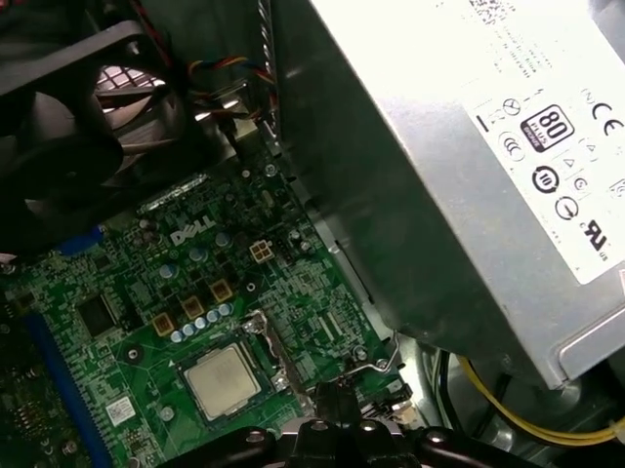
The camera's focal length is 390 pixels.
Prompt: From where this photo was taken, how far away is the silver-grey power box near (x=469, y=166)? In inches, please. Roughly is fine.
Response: Roughly 4 inches

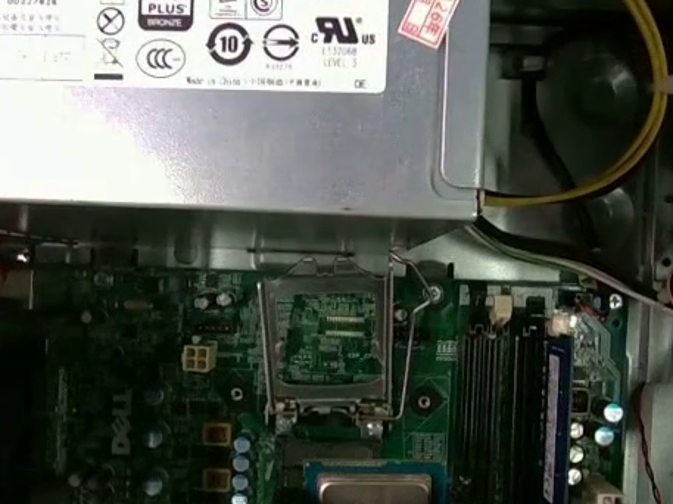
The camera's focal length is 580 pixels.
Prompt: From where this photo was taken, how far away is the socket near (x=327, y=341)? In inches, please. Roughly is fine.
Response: Roughly 9 inches

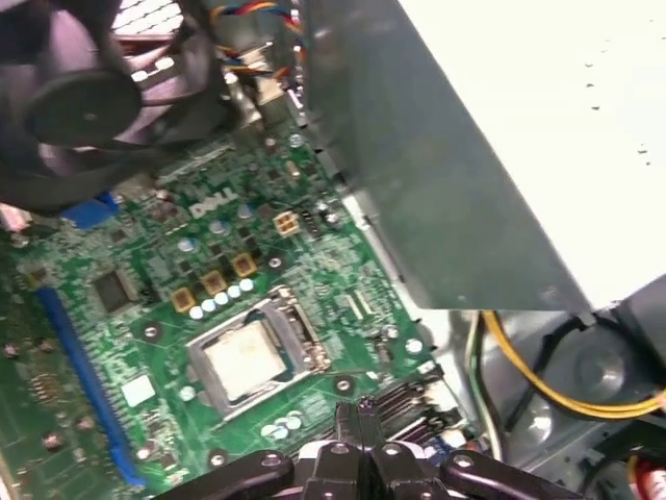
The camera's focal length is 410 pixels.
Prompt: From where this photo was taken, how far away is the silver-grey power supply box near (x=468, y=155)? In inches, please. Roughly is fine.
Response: Roughly 4 inches

